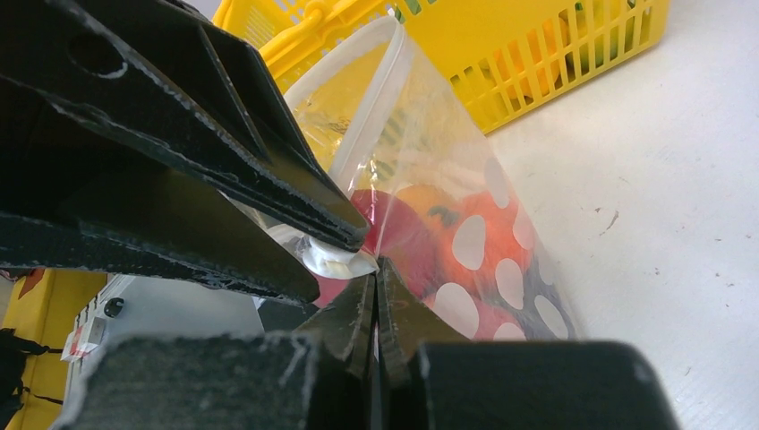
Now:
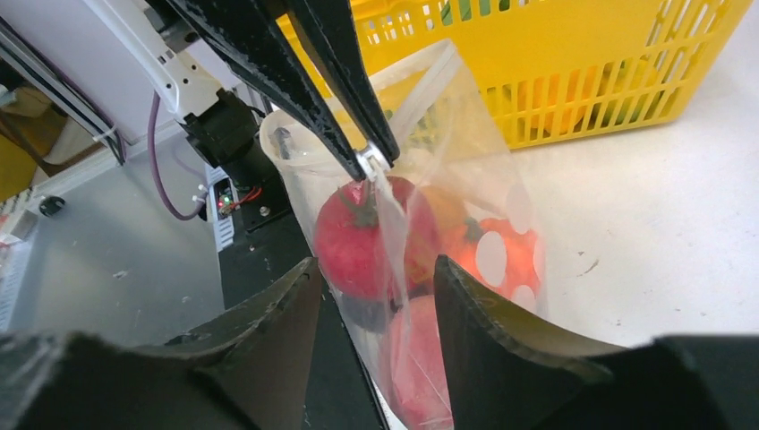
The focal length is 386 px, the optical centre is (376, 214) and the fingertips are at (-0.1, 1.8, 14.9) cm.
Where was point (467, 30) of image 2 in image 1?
[420, 22]
